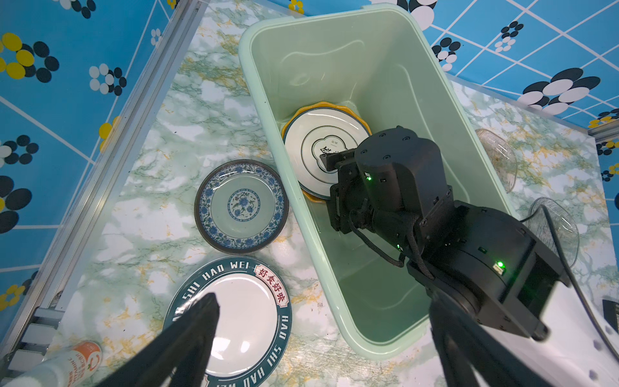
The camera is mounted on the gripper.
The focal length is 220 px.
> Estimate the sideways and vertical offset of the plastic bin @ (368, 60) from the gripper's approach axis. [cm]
Go 8.2 cm right and 9.4 cm up.
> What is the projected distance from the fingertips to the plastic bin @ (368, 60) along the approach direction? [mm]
Approximately 355 mm.
